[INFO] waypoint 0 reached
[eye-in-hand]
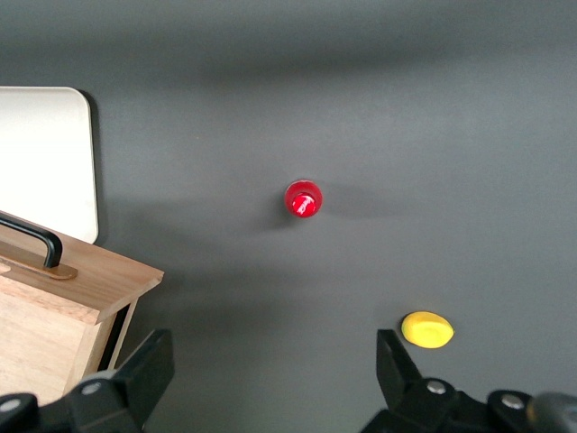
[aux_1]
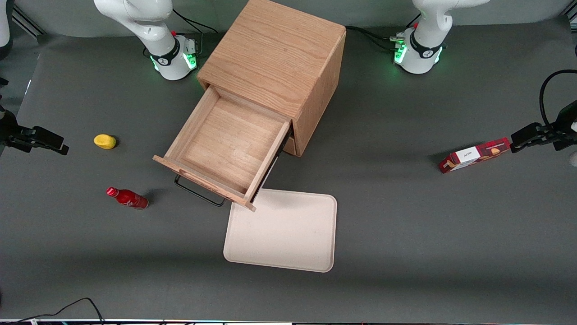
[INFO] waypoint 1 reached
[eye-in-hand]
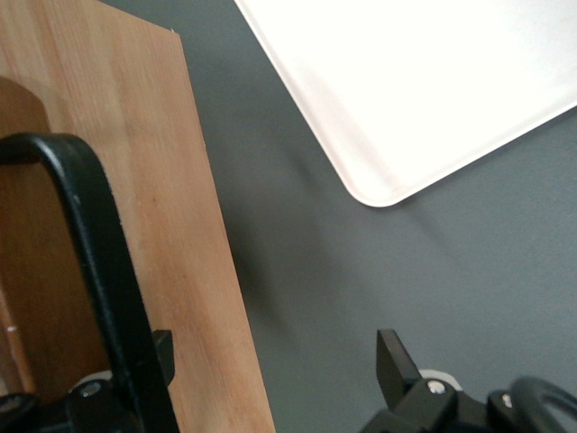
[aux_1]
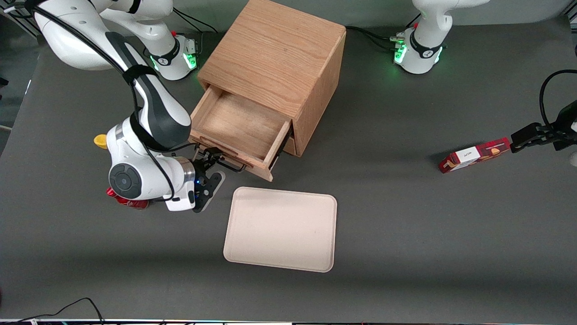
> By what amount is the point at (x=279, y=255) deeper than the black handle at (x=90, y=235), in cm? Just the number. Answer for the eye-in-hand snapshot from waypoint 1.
29.8
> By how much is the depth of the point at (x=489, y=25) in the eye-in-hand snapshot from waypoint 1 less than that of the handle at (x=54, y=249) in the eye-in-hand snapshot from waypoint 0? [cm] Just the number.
6.3
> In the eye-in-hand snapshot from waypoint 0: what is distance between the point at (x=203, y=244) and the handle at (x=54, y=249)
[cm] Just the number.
28.1
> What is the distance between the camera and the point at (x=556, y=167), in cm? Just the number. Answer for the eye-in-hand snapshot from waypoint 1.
27.5
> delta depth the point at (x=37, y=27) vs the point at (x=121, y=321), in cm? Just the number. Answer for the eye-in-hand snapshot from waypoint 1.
3.1
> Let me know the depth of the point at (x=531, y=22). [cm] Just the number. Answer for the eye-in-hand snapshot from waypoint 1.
26.3
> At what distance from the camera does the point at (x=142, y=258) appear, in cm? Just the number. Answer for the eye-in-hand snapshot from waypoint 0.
61.0
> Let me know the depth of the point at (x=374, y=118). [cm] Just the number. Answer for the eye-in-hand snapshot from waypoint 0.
57.5
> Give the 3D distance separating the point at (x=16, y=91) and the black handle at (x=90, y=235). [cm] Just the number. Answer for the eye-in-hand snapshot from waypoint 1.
7.1
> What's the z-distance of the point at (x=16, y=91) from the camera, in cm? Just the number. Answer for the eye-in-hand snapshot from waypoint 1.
12.3
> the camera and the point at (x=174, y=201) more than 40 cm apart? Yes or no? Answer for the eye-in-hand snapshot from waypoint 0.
Yes
